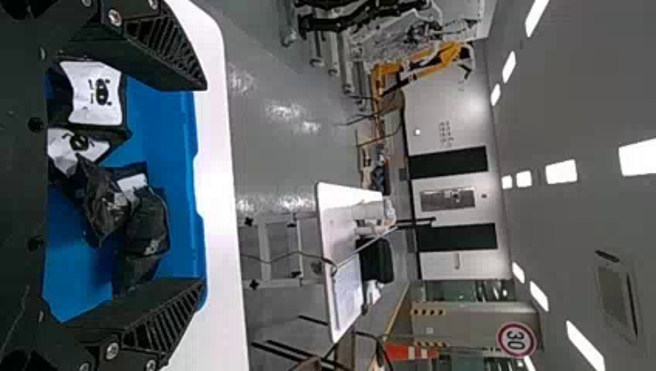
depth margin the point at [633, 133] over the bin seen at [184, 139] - 2.45 m
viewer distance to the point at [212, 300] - 0.56 m
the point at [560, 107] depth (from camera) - 4.47 m
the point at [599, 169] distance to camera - 3.57 m
